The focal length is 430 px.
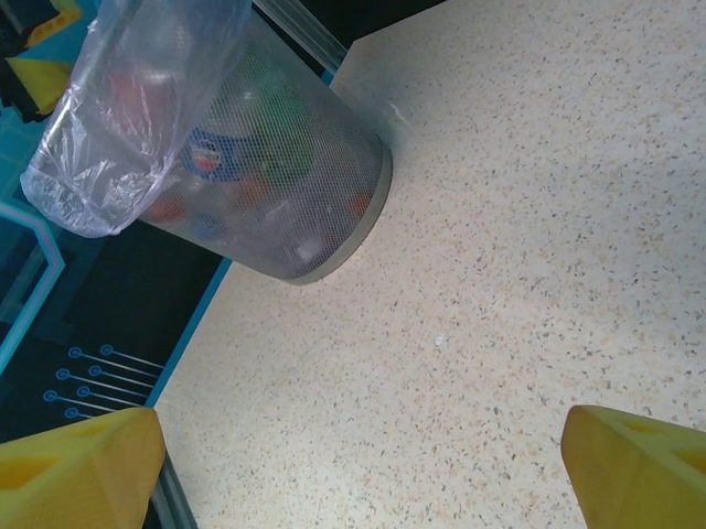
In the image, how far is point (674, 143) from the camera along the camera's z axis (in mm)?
269

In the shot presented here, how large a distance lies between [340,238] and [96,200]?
225 millimetres

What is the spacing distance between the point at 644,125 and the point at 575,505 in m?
0.244

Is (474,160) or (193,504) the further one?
(193,504)

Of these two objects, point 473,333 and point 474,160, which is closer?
point 473,333

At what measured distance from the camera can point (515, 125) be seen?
1.235ft

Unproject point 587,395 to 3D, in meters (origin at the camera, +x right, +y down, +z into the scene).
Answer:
(0.131, 0.071, 0.242)

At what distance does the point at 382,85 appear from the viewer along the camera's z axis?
0.597m

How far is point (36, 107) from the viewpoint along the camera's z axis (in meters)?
0.420

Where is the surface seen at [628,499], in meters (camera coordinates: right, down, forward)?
(0.046, 0.039, 0.072)

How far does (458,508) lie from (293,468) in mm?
171

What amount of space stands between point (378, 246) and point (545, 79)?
0.212 m

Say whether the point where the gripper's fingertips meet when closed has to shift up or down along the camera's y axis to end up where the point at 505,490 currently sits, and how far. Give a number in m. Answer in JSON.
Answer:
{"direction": "down", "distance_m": 0.095}

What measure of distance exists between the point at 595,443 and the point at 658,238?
0.222m

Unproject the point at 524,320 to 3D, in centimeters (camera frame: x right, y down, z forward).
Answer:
(11.4, 3.4, 28.9)

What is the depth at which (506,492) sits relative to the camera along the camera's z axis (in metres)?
0.249

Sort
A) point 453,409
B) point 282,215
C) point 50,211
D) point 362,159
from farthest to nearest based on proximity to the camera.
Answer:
point 362,159 > point 282,215 > point 50,211 > point 453,409

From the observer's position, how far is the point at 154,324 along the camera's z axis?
715mm

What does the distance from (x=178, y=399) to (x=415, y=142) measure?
0.481 meters

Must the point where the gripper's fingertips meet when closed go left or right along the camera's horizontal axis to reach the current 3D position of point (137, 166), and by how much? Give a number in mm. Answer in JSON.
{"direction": "left", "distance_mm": 164}

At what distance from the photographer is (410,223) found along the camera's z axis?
0.421 m

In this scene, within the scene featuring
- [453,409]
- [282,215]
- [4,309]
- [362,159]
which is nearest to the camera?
[453,409]

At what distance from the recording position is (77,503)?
6.7 centimetres

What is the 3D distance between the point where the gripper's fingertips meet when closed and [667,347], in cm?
20.9

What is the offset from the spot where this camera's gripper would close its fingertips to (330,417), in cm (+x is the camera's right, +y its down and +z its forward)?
(-2.3, 9.6, 28.8)

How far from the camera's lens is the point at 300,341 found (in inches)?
18.34

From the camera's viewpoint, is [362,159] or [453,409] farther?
[362,159]
